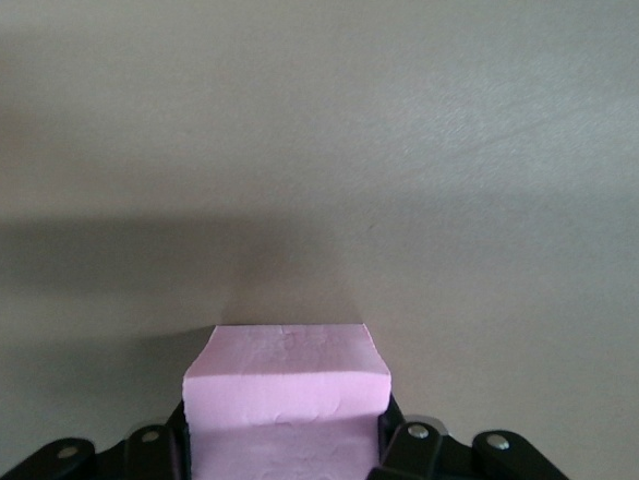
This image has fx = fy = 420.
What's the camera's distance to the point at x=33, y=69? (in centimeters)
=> 16.5 centimeters
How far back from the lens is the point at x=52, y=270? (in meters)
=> 0.174 meters
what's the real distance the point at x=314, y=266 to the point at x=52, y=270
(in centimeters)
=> 10.9 centimeters
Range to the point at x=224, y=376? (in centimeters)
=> 11.7 centimeters
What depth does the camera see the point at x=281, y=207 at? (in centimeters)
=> 17.1 centimeters
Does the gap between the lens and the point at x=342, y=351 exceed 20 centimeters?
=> No
